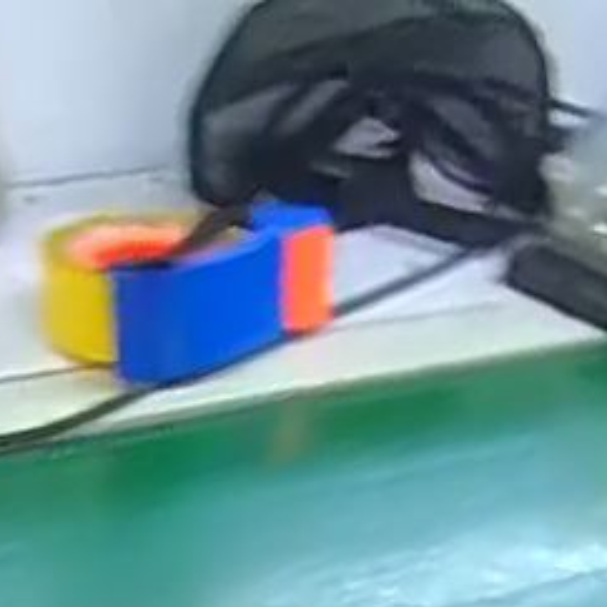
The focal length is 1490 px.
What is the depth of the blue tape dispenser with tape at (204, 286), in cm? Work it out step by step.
Edge pixels: (38, 307), (332, 280)
Physical size ≈ 16.0 cm
Apparent size = √((332 − 38)² + (307 − 280)²) = 295 px
Depth = focal length × physical size / apparent size = 1490 × 16.0 / 295 = 80.8 cm
